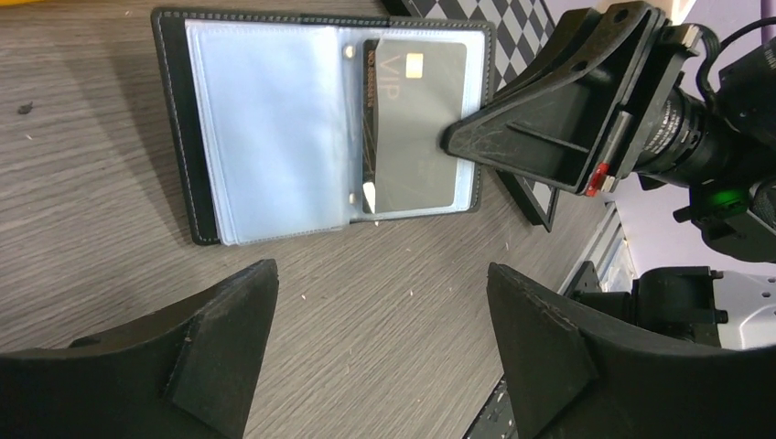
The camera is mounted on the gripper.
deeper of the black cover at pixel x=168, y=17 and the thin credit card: The thin credit card.
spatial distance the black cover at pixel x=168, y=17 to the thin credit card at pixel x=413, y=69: 10.2 cm.
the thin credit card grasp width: 4.4 cm.
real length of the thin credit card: 8.3 cm.
